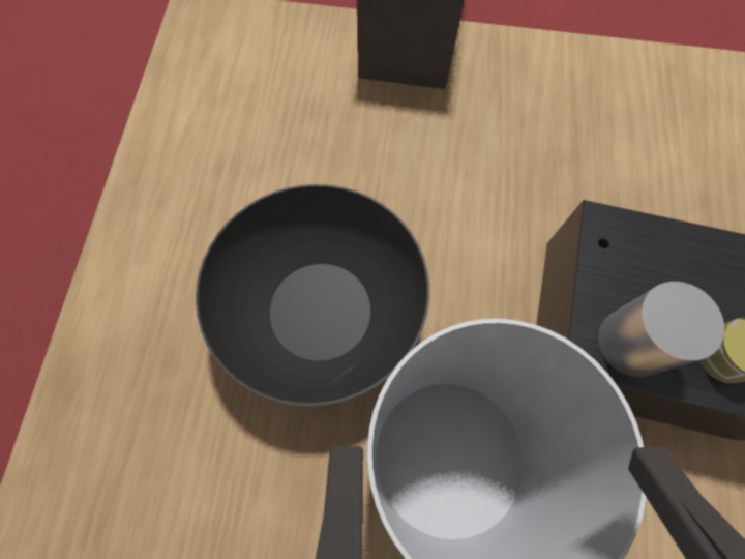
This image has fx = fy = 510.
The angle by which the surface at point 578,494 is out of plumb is 1 degree.
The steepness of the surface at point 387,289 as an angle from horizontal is 41 degrees.
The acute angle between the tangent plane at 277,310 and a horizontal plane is 0 degrees.
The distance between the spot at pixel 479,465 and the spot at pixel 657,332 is 4.0 inches.
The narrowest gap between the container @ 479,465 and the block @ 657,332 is 0.6 inches.
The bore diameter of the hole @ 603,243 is 0.2 inches.
